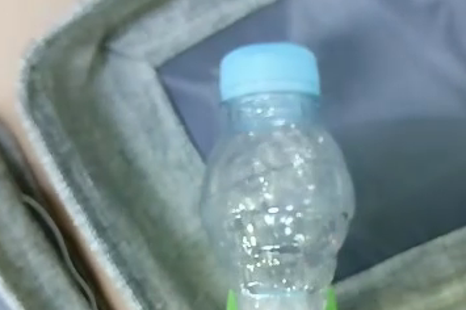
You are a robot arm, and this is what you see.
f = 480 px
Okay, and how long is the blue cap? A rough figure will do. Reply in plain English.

I'd say 0.03 meters.

